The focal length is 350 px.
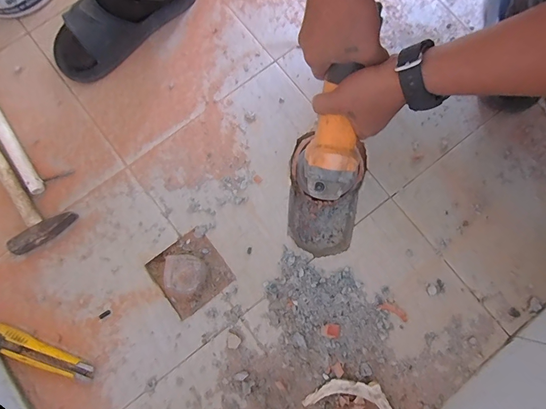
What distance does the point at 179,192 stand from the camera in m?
0.57

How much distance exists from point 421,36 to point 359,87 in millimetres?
332

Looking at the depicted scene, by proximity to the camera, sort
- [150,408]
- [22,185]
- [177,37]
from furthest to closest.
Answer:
[177,37], [22,185], [150,408]

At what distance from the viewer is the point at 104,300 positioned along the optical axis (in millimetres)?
536

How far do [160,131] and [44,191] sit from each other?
204 mm

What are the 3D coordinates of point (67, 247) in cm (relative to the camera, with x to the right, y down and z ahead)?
(-32.1, 6.8, 55.4)

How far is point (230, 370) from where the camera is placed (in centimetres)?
50.9

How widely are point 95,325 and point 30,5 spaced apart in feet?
1.85

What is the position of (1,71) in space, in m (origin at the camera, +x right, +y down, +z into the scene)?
(-0.465, -0.227, 0.617)

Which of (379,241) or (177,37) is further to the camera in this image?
(177,37)

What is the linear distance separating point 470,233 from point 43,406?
696 millimetres

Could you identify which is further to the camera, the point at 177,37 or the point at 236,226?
the point at 177,37

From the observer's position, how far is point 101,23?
22.28 inches

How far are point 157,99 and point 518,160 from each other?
60.2 cm

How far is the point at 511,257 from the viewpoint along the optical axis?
53.9 cm

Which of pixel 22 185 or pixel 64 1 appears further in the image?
pixel 64 1

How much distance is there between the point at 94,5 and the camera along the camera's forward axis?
1.845ft

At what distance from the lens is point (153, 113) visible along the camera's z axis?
592mm

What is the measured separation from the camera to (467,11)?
626 mm

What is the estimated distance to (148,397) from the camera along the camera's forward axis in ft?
1.66

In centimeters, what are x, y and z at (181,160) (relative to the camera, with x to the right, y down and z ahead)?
(-15.0, -7.1, 57.7)

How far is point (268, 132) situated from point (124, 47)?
0.925ft

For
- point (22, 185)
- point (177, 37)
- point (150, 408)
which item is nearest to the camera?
point (150, 408)
